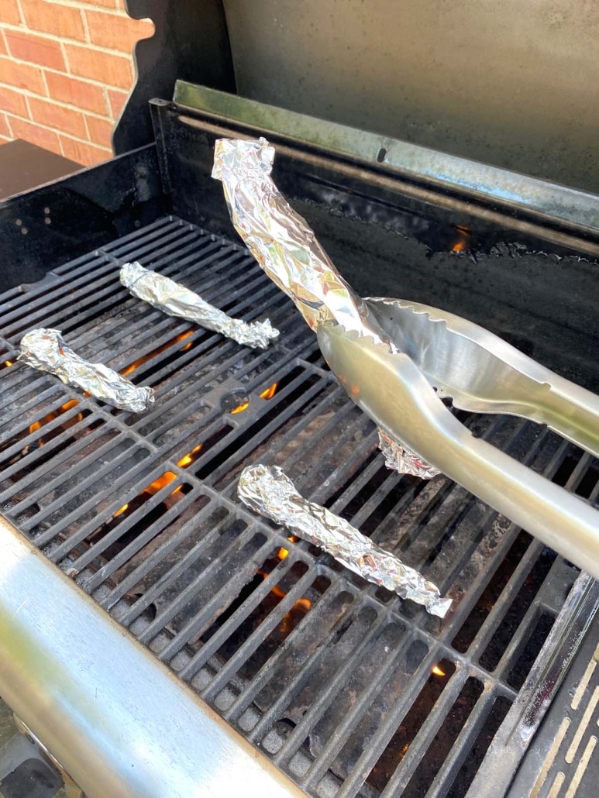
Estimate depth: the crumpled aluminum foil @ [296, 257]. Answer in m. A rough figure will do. 0.38
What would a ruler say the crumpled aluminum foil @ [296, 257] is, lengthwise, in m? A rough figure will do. 0.18
